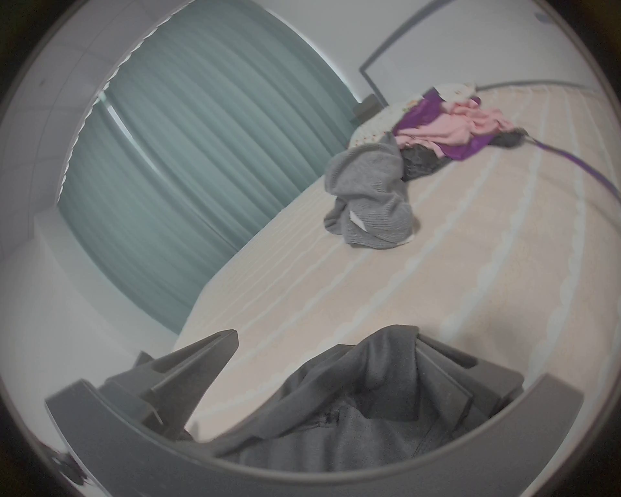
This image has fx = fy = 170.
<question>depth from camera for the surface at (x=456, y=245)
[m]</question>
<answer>0.146 meters</answer>
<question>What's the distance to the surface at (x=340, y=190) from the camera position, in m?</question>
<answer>0.264 meters</answer>
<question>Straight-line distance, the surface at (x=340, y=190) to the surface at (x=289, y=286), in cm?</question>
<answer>20.3 centimeters</answer>
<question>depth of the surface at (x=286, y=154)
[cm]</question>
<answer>126.7 centimeters</answer>
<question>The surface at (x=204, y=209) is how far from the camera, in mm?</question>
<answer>1309 millimeters</answer>
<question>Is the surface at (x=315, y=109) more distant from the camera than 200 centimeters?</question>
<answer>No</answer>
